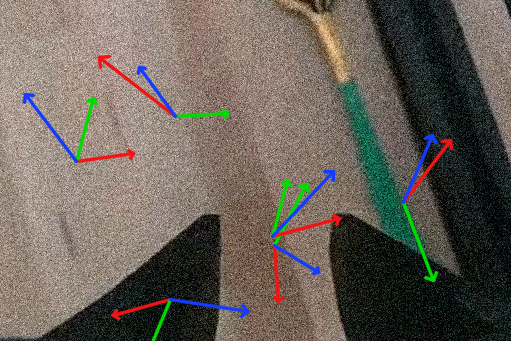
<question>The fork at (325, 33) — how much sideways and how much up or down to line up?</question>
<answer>right: 2.4 cm / up: 3.0 cm</answer>
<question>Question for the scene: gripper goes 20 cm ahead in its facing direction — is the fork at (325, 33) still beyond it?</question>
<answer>no</answer>
